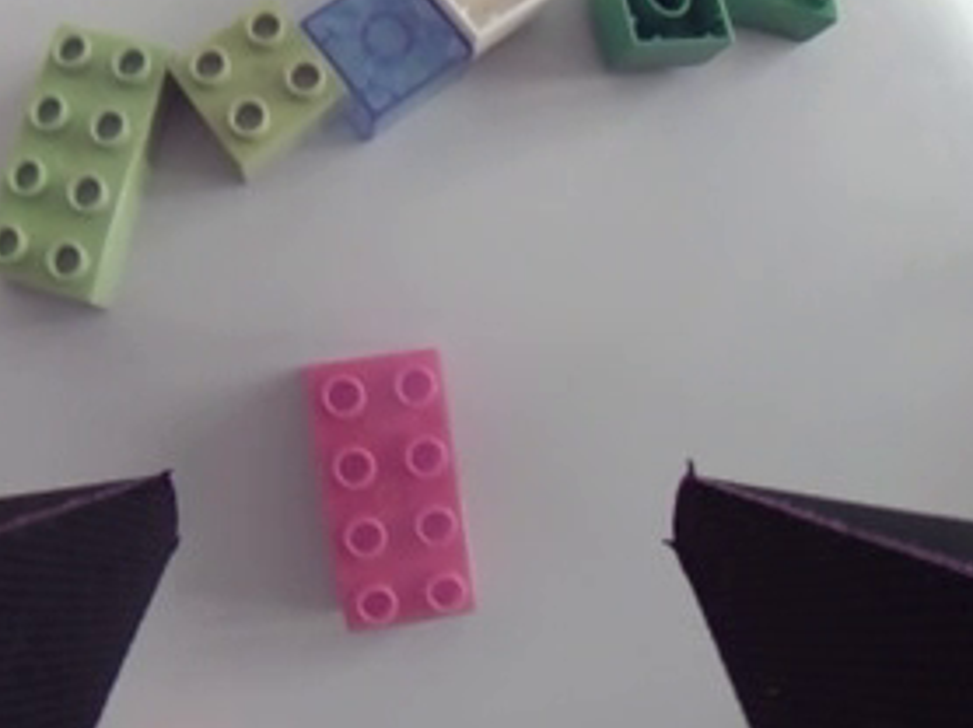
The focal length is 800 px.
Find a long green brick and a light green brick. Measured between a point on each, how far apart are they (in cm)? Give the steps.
Long green brick: at (71, 187), depth ≈ 16.7 cm
Light green brick: at (257, 82), depth ≈ 17.8 cm
Offset across the image ≈ 4.8 cm
Depth offset = 17.8 − 16.7 = 1.1 cm
Total distance = √(offset across the image² + depth offset²) = √(4.8² + 1.1²) = 4.9 cm
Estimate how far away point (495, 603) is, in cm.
19.4
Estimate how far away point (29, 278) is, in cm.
16.6
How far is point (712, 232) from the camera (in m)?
0.212
